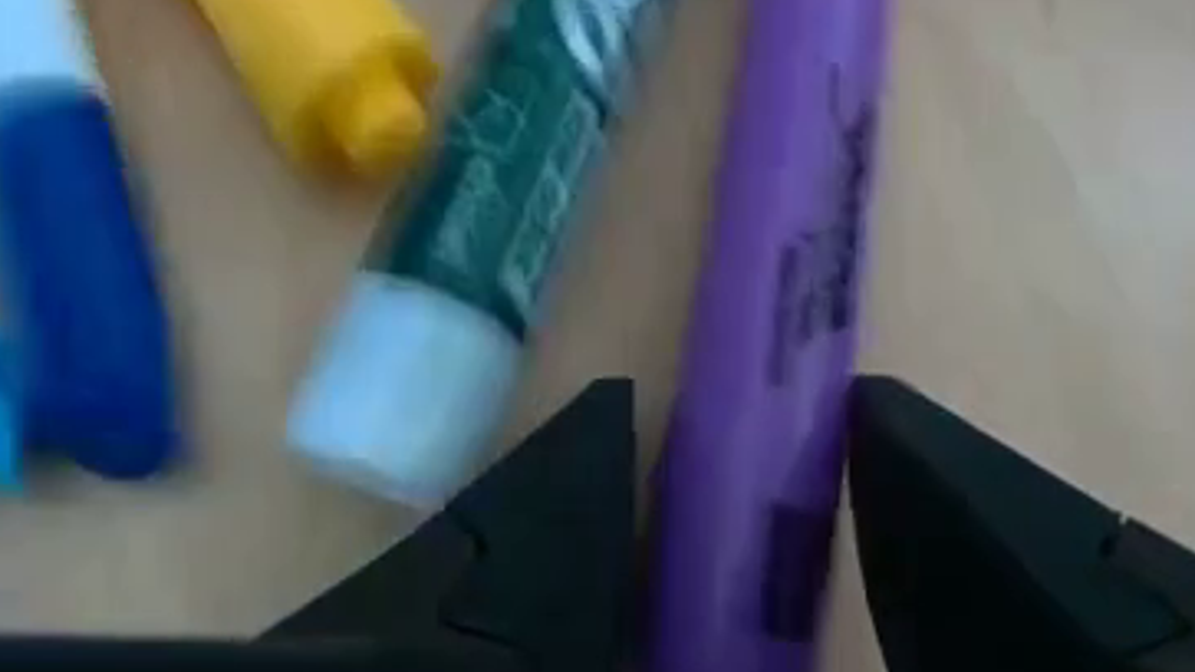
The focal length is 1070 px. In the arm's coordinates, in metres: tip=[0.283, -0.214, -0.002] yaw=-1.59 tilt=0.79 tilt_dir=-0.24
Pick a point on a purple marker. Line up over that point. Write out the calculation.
Purple marker: pixel (795, 103)
Where the gripper would land: (711, 430)
Error right in the image: about 0.004 m
Error up in the image: about 0.029 m
Image right, in the arm's axes = (cos(yaw), sin(yaw)) = (cos(-1.59), sin(-1.59)) = (-0.019, -1.000)
Image up, in the arm's axes = (-sin(yaw), cos(yaw)) = (1.000, -0.019)
Move = error right * image right + error up * image up = 0.004 * (-0.019, -1.000) + 0.029 * (1.000, -0.019) = (0.029, -0.005) m
Goal = tip + move = (0.283, -0.214) + (0.029, -0.005) = (0.312, -0.219) m
Length of the move = sqrt(0.029^2 + (-0.005)^2) = 0.029 m
Lined up already (within 0.02 m)? 0.029 >= 0.02, so no
